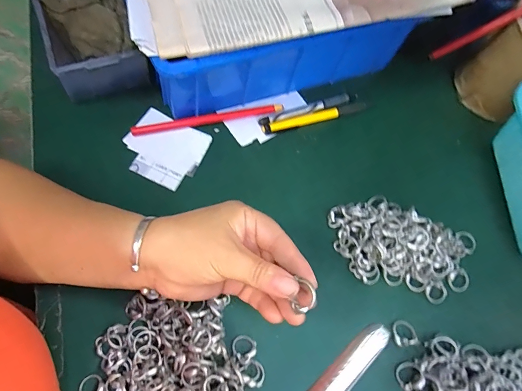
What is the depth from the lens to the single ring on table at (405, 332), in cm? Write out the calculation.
Edge pixels: (392, 336), (418, 336)
Real span parallel to the image plane ≈ 2.3 cm
Apparent span = 418 - 392 = 26 px
Focal length ≈ 350 px
Depth = focal length · real span / apparent span = 350 · 2.3 / 26 = 31.0 cm
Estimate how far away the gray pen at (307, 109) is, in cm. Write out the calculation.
Edge pixels: (258, 120), (356, 96)
Real span parallel to the image plane ≈ 11.4 cm
Apparent span = √((356 - 258)² + (120 - 96)²) = 101 px
Depth = focal length · real span / apparent span = 350 · 11.4 / 101 = 39.5 cm
